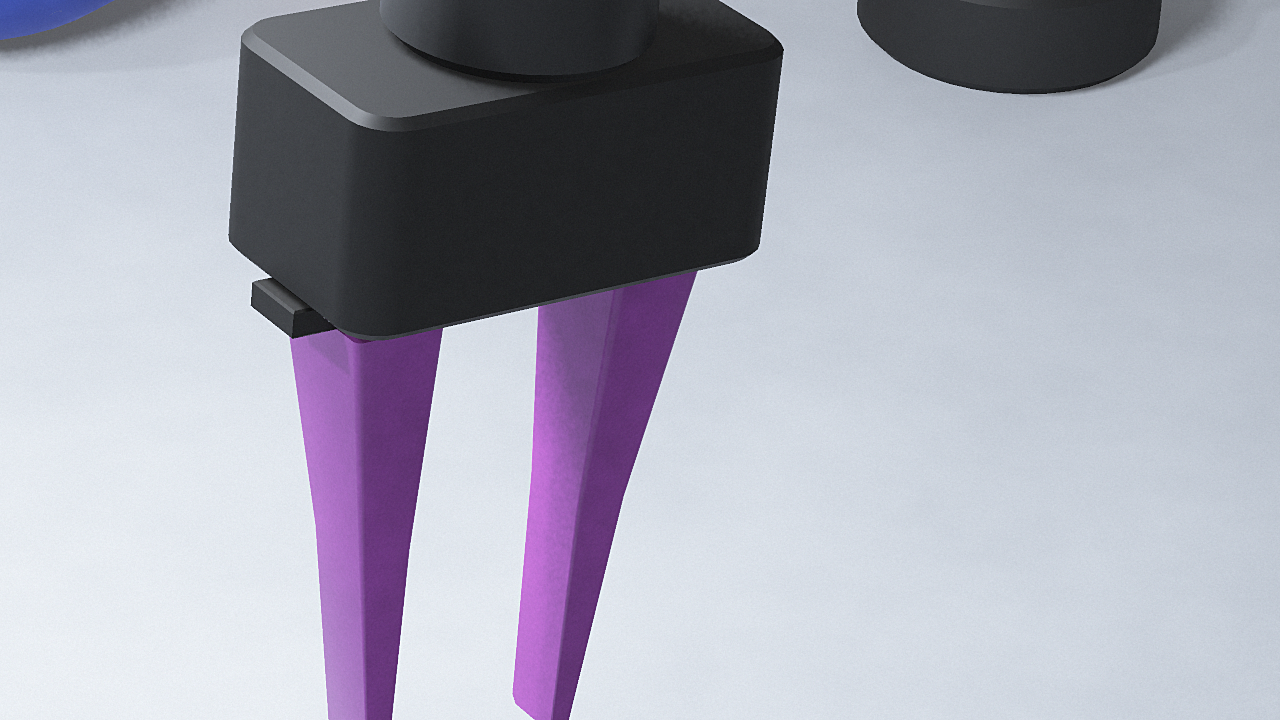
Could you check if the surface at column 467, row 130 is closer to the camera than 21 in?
Nope

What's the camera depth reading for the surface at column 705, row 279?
About 50.4 in

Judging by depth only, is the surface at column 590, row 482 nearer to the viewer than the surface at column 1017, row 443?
Yep

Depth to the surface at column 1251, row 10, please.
About 56.7 in

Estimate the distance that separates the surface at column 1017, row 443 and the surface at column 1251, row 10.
About 11.0 in

